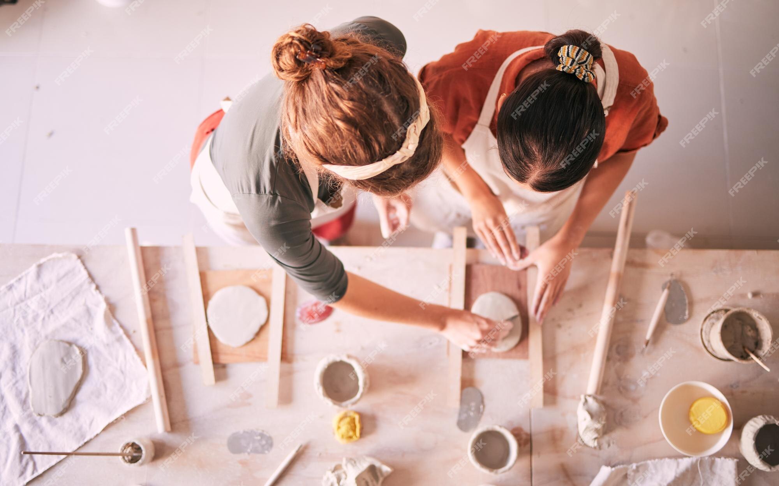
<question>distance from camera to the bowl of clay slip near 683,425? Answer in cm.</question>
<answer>around 110 cm</answer>
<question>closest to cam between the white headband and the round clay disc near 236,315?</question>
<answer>the white headband</answer>
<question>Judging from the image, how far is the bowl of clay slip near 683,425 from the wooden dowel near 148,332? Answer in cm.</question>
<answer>around 108 cm</answer>
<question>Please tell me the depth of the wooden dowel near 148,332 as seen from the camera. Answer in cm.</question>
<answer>around 115 cm</answer>
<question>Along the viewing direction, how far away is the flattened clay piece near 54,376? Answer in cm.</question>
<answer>around 113 cm</answer>
